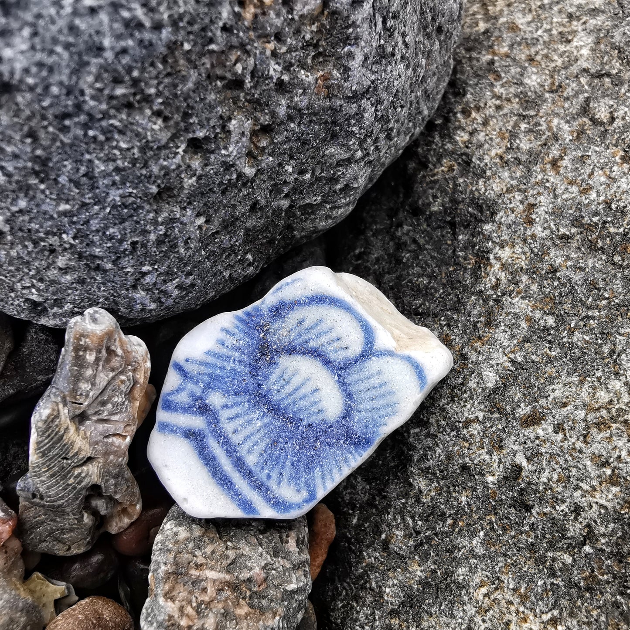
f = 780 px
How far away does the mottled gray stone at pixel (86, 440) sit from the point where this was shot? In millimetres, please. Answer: 84 millimeters
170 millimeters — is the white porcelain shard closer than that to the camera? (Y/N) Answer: Y
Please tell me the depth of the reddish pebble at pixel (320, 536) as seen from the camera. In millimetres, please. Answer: 94 millimeters
